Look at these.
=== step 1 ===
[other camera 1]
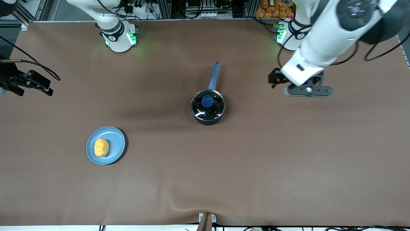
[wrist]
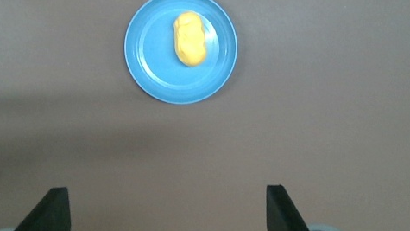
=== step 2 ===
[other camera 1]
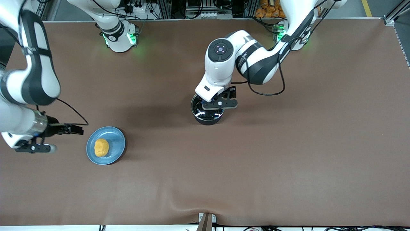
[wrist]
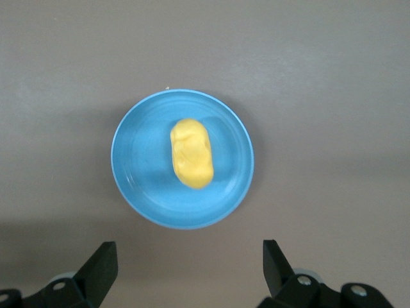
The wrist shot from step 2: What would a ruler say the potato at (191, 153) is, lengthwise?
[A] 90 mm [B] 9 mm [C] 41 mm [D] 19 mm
[A]
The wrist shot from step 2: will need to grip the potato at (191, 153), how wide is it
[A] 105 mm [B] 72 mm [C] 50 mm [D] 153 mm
[C]
